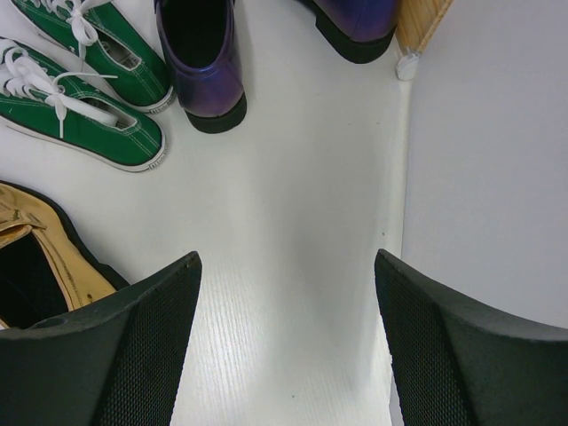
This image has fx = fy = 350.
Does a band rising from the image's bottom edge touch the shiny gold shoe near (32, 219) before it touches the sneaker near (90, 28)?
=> yes
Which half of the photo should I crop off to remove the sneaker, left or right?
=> left
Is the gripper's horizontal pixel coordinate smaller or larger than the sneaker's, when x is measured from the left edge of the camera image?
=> larger
